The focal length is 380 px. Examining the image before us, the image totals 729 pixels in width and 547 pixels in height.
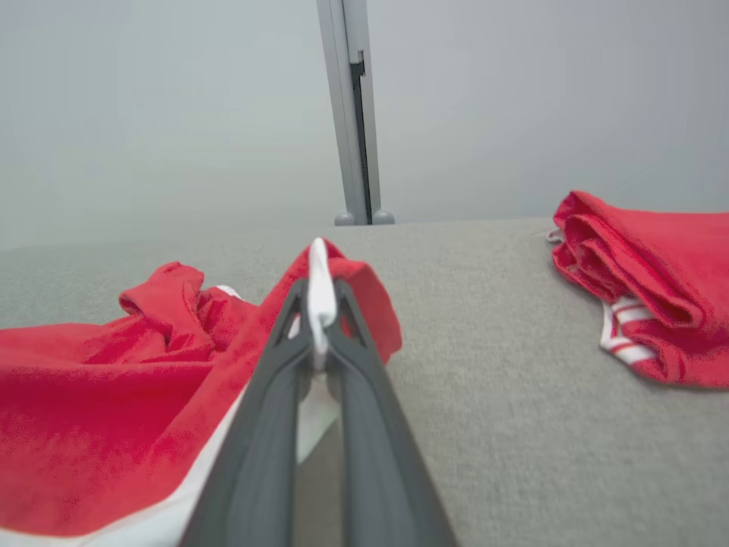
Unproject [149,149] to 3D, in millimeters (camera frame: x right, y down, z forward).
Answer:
(-411, -239, 666)

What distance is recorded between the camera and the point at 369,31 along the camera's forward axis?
52.8cm

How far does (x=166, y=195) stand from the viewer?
72.0 centimetres

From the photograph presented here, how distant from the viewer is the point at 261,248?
37.4cm

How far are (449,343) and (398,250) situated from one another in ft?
0.419

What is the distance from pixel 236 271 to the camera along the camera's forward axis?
0.332 metres

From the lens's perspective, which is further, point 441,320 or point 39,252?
point 39,252

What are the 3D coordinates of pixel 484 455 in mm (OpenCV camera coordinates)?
(54, 83, 175)

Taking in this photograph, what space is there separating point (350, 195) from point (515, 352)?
507mm

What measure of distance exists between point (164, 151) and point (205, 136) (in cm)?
9.8

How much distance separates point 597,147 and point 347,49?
40.2 cm

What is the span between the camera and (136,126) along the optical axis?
2.106 feet

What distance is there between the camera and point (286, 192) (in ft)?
2.249

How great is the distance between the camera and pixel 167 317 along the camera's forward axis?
0.190 meters

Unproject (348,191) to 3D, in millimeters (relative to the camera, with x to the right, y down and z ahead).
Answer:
(-30, -150, 676)

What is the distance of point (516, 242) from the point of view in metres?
0.339

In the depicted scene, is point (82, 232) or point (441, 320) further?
point (82, 232)

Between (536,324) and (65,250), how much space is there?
0.529 m

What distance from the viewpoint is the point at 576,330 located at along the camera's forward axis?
23.8 centimetres

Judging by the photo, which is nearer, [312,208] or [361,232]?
[361,232]

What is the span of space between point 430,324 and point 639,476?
0.407 feet

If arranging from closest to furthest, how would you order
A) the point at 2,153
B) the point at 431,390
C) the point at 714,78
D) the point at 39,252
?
1. the point at 431,390
2. the point at 39,252
3. the point at 714,78
4. the point at 2,153

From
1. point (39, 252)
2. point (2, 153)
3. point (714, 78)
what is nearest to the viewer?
point (39, 252)
